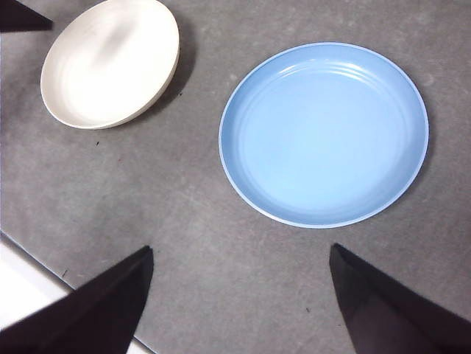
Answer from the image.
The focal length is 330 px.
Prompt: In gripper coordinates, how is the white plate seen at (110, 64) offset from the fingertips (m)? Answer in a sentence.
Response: Along the gripper's own axes, the white plate seen at (110, 64) is offset from the fingertips by 0.177 meters to the left, 0.049 meters up and 0.371 meters forward.

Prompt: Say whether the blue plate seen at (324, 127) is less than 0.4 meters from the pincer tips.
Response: yep

